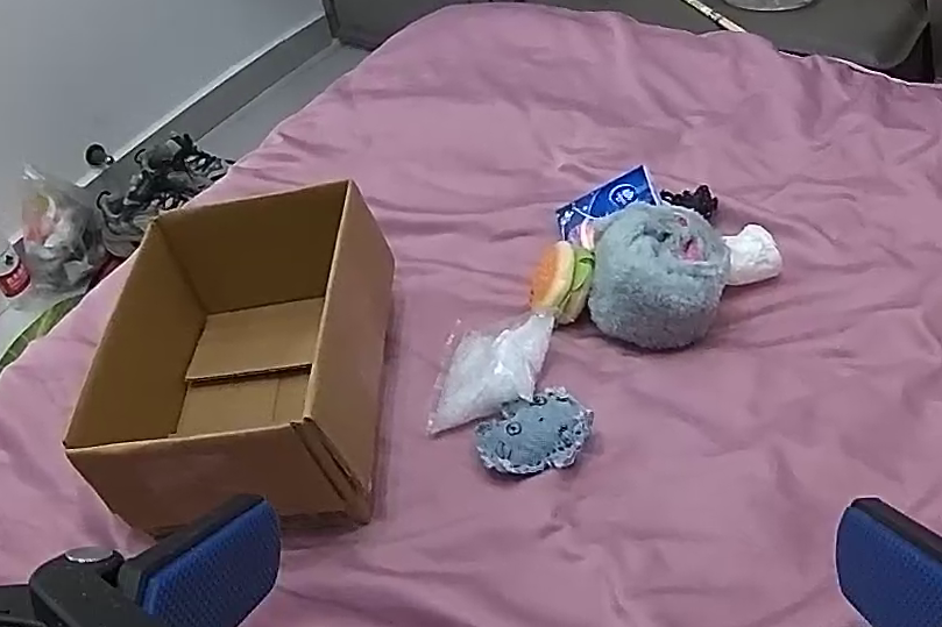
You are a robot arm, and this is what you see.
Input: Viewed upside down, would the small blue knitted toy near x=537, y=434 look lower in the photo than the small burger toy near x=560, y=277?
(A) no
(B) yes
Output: A
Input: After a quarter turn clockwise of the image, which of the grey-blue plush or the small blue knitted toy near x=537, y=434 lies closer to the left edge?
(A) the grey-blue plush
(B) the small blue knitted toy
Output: B
